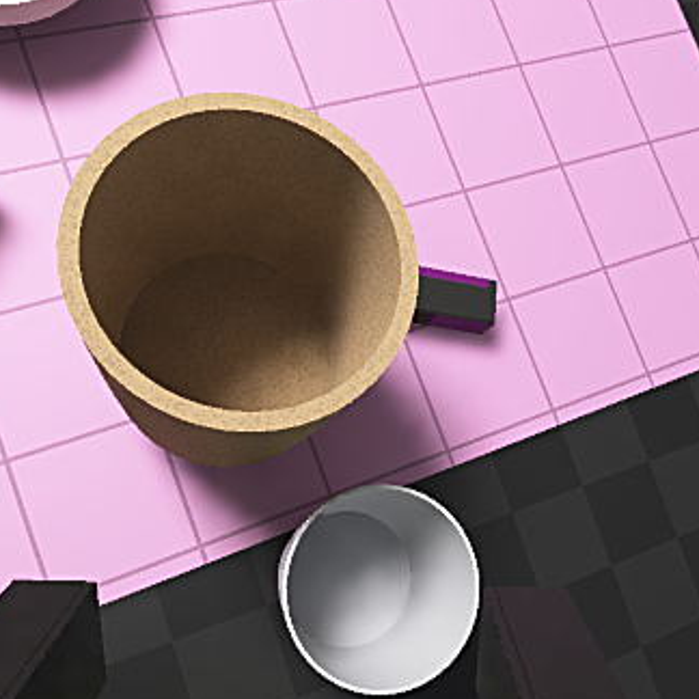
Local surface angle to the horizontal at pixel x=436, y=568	84°
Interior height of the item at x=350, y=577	45 mm
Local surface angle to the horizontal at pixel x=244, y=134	90°
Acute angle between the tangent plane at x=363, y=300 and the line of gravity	0°
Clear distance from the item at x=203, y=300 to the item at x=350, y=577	18 mm
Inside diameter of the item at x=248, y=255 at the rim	71 mm
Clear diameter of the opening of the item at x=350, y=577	53 mm
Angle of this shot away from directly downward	20°
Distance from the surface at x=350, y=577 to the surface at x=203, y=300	105 mm
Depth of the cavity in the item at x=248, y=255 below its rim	81 mm
